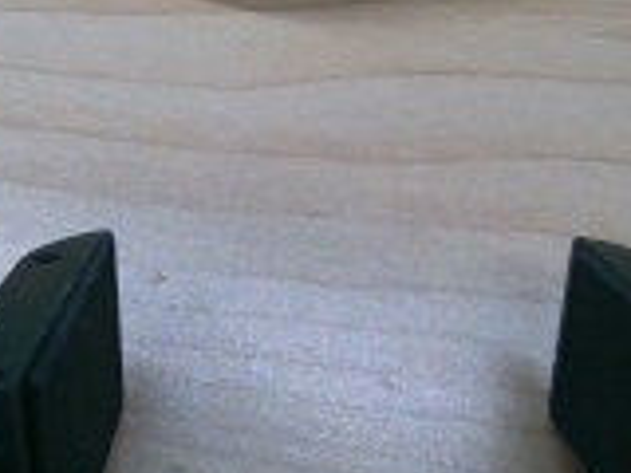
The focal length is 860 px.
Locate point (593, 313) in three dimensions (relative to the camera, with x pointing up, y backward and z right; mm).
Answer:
(-8, -87, 28)

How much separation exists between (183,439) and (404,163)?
0.052 meters

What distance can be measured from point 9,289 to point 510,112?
3.31 inches

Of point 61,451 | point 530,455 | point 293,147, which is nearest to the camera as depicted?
point 61,451

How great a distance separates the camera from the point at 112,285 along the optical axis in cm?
9.1

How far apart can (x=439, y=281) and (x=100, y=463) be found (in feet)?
0.172

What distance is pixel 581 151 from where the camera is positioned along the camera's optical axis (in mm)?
132

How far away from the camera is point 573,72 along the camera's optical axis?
140 mm

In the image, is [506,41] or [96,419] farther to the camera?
[506,41]

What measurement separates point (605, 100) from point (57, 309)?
9.6cm

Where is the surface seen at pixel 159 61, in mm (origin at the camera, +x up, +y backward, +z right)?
(28, -136, -25)

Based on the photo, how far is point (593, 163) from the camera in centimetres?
13.1

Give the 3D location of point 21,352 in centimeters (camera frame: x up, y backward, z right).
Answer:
(-0.9, -6.8, -2.4)

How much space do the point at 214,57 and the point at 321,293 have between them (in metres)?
0.045

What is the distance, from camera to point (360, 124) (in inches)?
5.18

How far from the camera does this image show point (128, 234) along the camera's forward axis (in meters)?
0.120

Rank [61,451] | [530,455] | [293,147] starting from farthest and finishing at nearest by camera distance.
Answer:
1. [293,147]
2. [530,455]
3. [61,451]

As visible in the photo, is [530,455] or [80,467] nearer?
[80,467]

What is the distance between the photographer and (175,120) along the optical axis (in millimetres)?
130

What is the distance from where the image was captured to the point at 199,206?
4.83 inches

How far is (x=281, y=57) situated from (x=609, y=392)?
7.7cm

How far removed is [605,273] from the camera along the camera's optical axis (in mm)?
87

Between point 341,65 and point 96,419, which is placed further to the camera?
point 341,65
